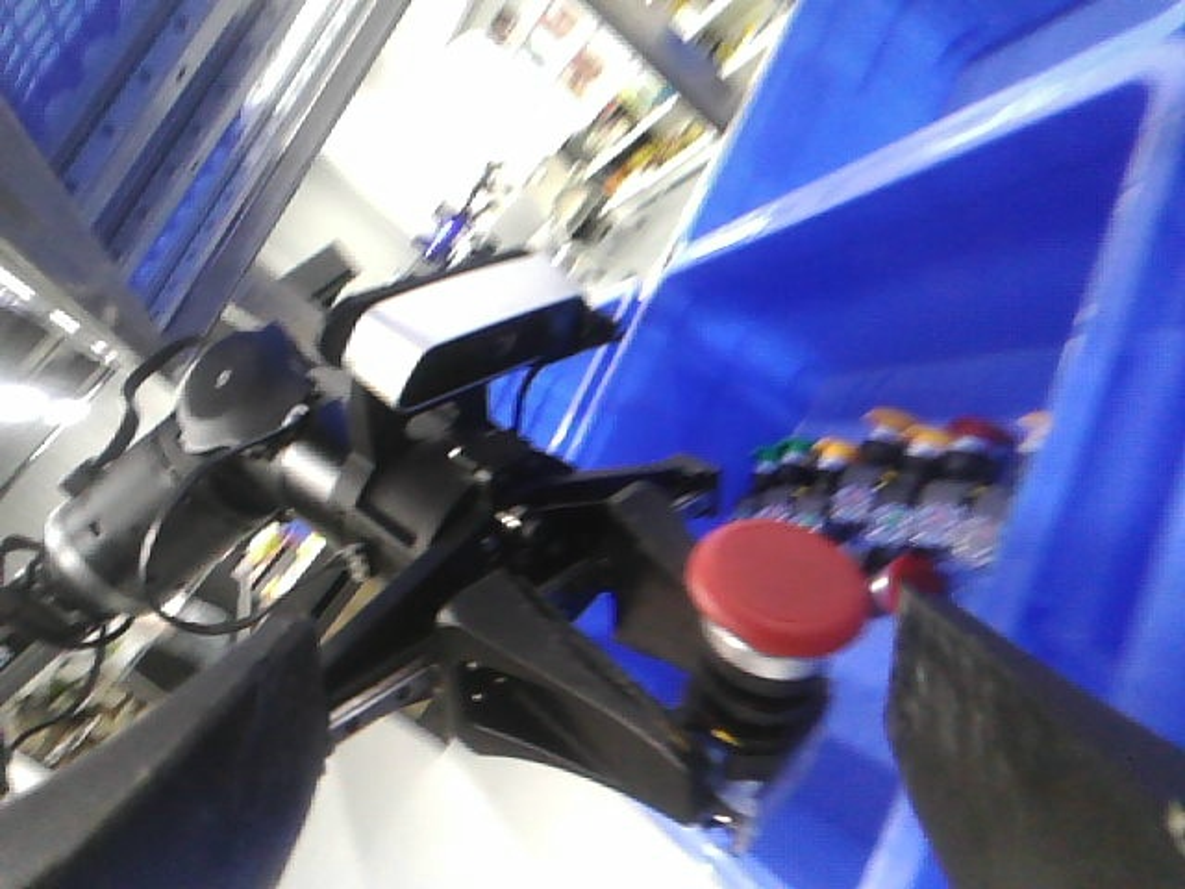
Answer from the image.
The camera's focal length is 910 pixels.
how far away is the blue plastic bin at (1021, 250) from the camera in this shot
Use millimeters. about 451 mm
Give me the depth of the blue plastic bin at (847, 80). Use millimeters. about 746 mm
